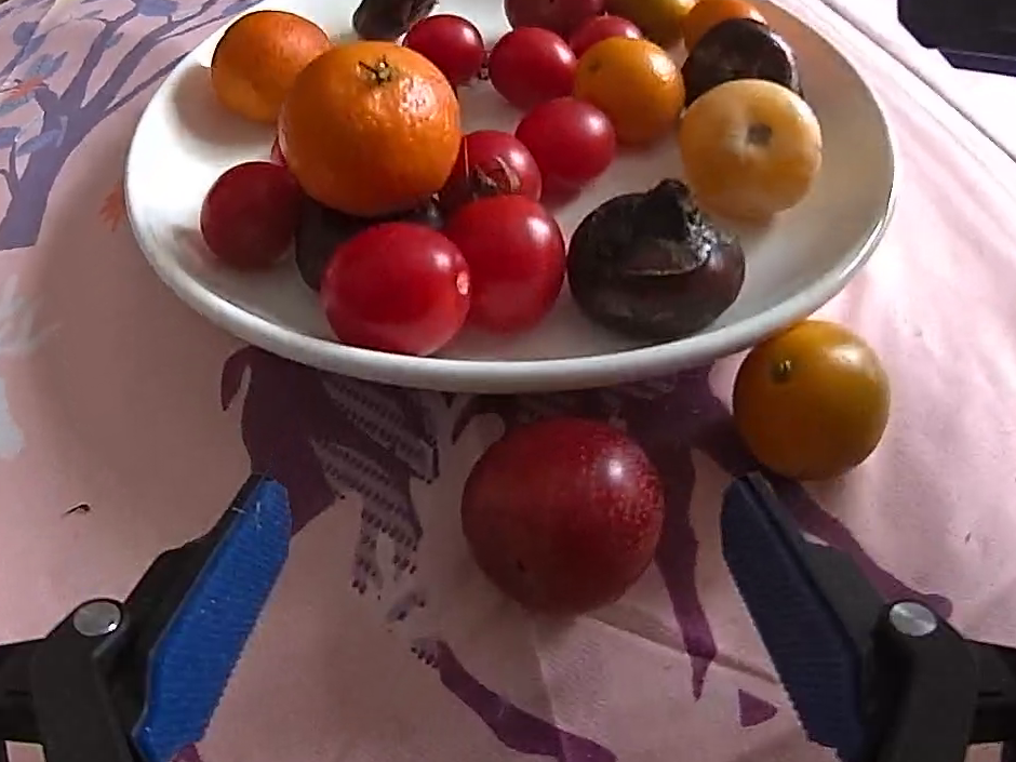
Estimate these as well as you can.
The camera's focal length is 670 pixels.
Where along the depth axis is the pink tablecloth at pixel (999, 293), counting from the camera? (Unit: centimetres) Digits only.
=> 18.0
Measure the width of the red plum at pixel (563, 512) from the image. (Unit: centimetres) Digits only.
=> 3.8
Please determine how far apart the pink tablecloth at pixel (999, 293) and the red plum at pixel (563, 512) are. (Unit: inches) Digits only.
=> 6.9
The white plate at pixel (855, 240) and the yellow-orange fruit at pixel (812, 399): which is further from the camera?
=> white plate
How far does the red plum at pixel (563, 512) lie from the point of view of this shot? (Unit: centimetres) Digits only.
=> 11.3
